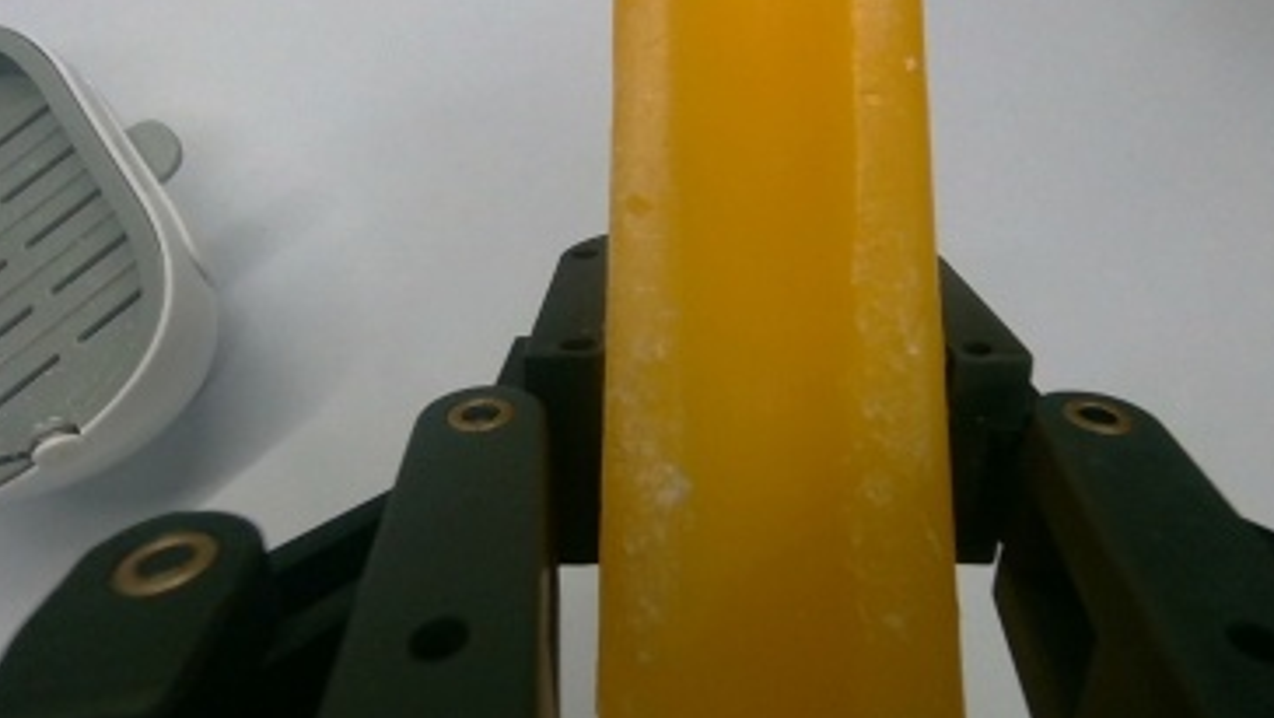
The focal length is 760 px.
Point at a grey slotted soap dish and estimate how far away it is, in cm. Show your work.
Location: (85, 306)
Edge pixels: (85, 89), (85, 474)
Size in pixels = 474 - 89 = 385 px
Real size ~ 9.9 cm
Depth = focal length * real size / size in pixels = 760 * 9.9 / 385 = 19.5 cm
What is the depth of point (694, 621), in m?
0.069
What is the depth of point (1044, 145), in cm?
28.1
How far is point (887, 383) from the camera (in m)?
0.074
